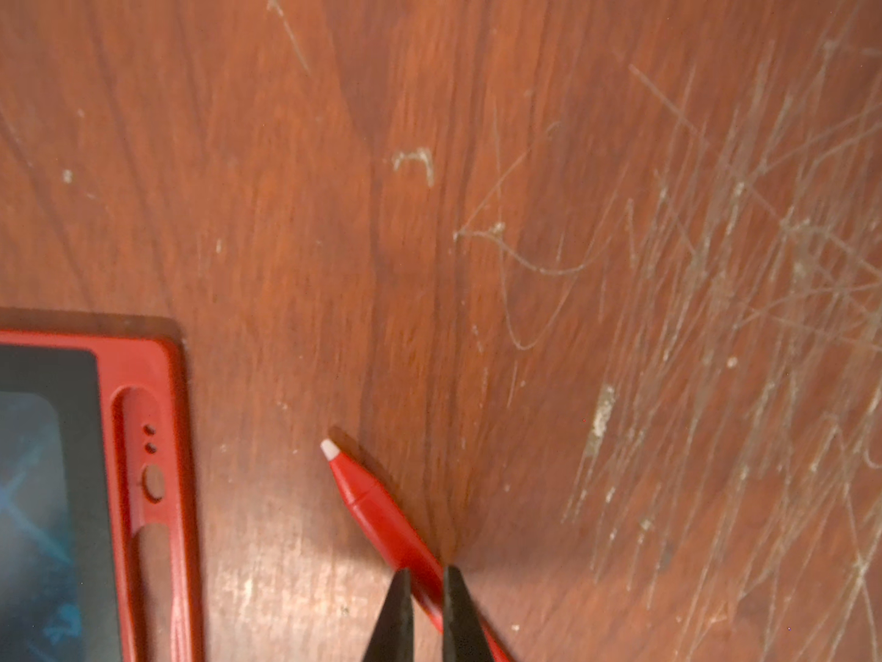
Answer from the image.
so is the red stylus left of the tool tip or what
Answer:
Yes
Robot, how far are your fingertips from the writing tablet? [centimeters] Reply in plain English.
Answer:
The distance from the fingertips to the writing tablet is 9.7 centimetres.
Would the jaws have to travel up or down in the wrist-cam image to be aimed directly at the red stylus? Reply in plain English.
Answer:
The gripper, to aim squarely at the red stylus, must move in the image up.
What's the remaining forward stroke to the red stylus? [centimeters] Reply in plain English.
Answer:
For the fingertips to be even with the red stylus, the arm must advance 0.8 centimetres.
